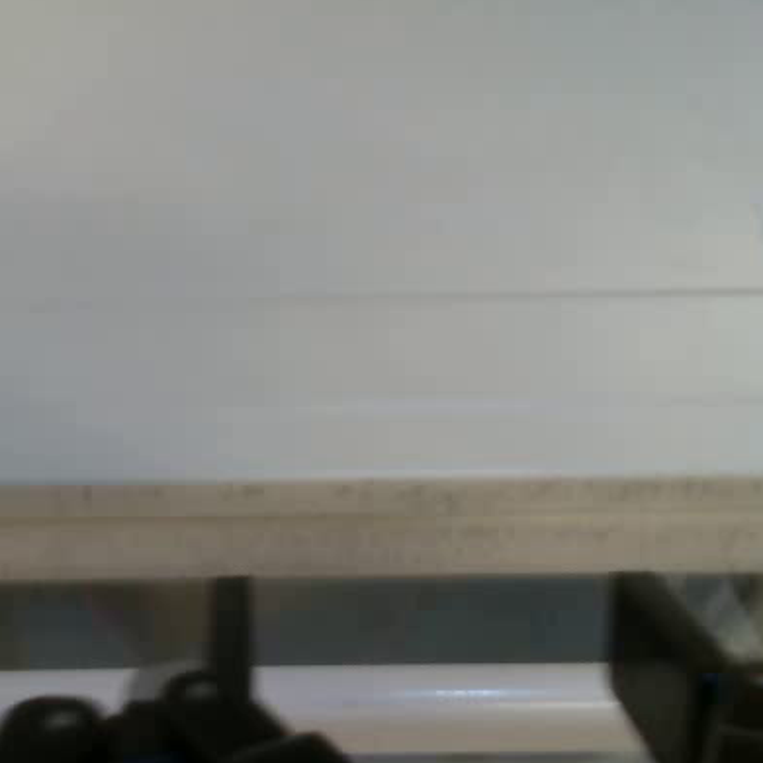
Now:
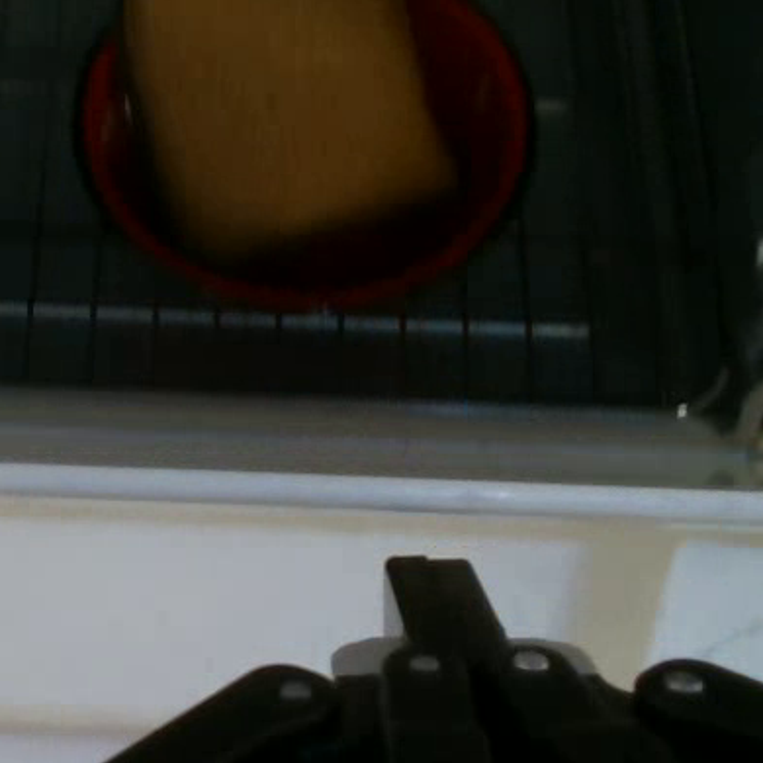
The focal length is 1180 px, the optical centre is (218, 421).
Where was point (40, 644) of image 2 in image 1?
out of view
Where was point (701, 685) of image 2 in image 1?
on the gripper
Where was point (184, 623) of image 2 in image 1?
out of view
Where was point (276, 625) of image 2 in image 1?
out of view
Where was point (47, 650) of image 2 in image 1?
out of view
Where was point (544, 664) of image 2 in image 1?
on the gripper
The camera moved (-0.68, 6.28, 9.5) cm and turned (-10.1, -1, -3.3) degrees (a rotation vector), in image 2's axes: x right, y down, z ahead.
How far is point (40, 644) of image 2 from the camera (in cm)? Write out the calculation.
Match in image 1: out of view, so can't triangulate
Estimated depth ≈ 43.4 cm
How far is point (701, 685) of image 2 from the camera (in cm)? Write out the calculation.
Match in image 1: it moves with the camera, so can't triangulate
Estimated depth ≈ 13.4 cm
